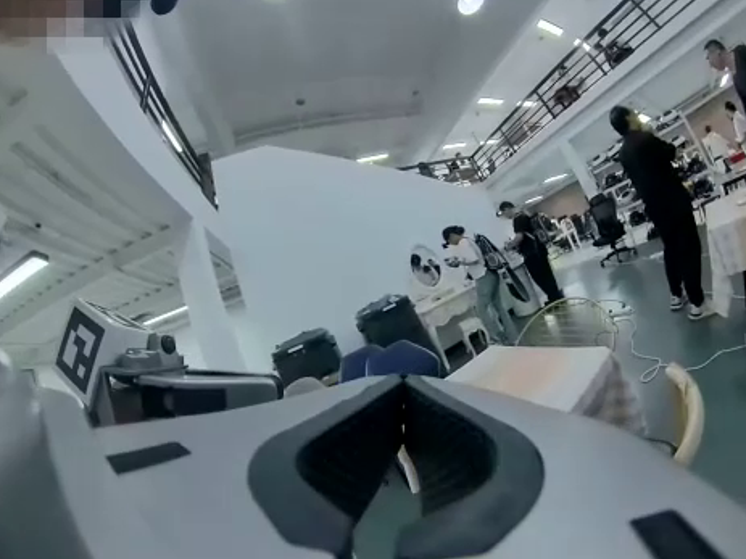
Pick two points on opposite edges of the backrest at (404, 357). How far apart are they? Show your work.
Real size ≈ 38.4 cm
Edge pixels: (371, 357), (437, 358)
Apparent size = √((437 - 371)² + (358 - 357)²) = 66 px
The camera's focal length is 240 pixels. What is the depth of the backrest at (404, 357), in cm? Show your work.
Depth = focal length × real size / apparent size = 240 × 38.4 / 66 = 139.6 cm
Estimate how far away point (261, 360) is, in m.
2.175
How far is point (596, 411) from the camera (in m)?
0.587
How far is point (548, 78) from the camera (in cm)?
370.8
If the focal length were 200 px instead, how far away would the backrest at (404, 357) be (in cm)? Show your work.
Depth = focal length × real size / apparent size = 200 × 38.4 / 66 = 116.4 cm
